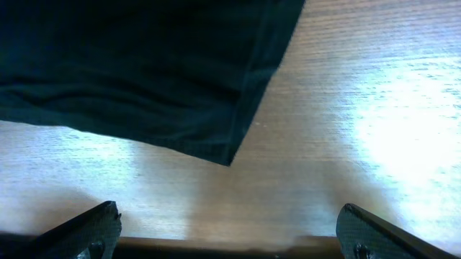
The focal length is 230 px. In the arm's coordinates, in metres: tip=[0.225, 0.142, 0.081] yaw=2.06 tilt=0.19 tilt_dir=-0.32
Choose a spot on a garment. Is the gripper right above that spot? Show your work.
Garment: at (146, 71)
Going straight down, the gripper lands at: (246, 109)
Error right in the image ≈ -0.073 m
Error up in the image ≈ 0.025 m
Image right, in the arm's axes = (cos(yaw), sin(yaw)) = (cos(2.06), sin(2.06)) = (-0.470, 0.883)
Image up, in the arm's axes = (-sin(yaw), cos(yaw)) = (-0.883, -0.470)
Move = error right × image right + error up × image up = -0.073 × (-0.470, 0.883) + 0.025 × (-0.883, -0.470) = (0.012, -0.076) m
New position = tip + move = (0.225, 0.142) + (0.012, -0.076) = (0.237, 0.066) m
Length of the move = √(0.012² + (-0.076)²) = 0.077 m
Lined up (within 0.02 m)? 0.077 ≥ 0.02, so no
